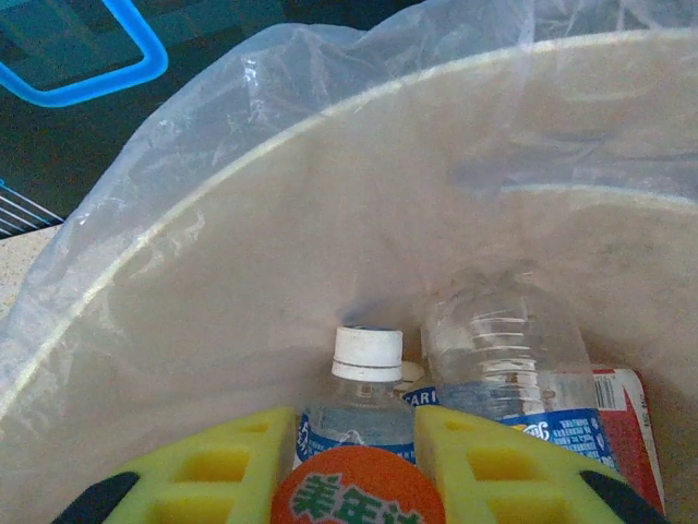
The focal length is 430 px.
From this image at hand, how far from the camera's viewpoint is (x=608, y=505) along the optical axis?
0.05m

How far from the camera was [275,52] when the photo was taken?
7.9 centimetres

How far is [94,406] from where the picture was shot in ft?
0.33

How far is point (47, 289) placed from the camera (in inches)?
3.45

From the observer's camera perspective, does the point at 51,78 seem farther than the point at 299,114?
Yes

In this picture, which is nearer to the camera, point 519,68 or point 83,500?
point 83,500

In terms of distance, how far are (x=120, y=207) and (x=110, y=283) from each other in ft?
0.05

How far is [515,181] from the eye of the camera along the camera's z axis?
129 millimetres

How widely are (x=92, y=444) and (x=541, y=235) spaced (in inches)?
6.08

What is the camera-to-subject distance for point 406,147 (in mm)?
108

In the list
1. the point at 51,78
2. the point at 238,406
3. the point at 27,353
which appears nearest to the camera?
the point at 27,353

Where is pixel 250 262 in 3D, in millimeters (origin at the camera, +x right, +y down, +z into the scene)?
(-26, -1, 112)

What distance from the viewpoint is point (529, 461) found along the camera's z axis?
0.222ft

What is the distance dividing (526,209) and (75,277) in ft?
0.42

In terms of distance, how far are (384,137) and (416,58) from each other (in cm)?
1.9

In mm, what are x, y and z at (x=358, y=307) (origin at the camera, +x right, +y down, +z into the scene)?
(3, 16, 172)

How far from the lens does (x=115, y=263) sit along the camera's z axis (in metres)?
0.09

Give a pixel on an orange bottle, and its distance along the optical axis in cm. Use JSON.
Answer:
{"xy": [359, 495], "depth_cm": 6.8}
